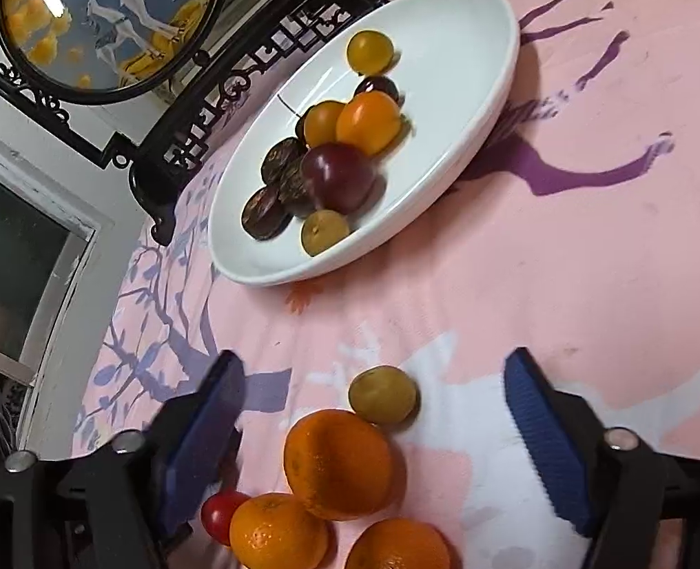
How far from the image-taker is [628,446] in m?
0.069

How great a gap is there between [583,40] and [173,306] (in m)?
0.393

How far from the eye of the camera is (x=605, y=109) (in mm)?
154

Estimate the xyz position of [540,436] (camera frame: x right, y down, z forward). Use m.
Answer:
(0.045, 0.037, 0.090)

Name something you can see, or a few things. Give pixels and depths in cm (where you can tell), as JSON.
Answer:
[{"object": "yellow-green fruit", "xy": [384, 395], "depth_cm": 15.5}, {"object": "small tomato", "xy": [224, 516]}]

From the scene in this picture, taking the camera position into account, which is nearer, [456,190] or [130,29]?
[456,190]

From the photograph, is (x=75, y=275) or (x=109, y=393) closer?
(x=109, y=393)

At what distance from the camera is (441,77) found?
245 mm

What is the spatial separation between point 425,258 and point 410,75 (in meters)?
0.156

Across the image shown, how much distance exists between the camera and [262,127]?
355 mm

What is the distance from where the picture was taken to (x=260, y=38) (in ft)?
1.331

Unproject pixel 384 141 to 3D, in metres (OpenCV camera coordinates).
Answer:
(0.019, -0.082, 0.233)

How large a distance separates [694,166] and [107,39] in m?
0.532

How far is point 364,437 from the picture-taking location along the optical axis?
5.76 inches

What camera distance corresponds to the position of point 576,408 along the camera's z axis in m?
0.085

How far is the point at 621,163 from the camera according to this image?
0.140m

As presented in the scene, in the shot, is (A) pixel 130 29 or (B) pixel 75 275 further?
(B) pixel 75 275

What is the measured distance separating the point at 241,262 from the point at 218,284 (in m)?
0.071
